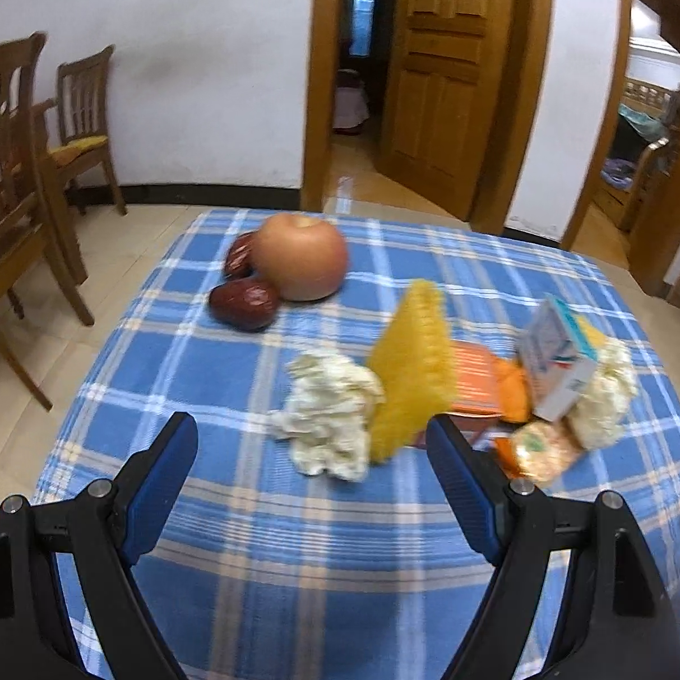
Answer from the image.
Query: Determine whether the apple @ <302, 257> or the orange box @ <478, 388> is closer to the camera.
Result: the orange box
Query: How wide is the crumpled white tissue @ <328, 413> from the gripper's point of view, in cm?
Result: 4.3 cm
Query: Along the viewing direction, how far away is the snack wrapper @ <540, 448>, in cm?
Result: 16.0 cm
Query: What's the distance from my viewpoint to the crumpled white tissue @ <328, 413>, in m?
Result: 0.157 m
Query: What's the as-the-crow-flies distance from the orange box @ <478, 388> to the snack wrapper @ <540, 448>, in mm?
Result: 60 mm
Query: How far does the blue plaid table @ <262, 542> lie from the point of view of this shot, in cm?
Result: 14.4 cm
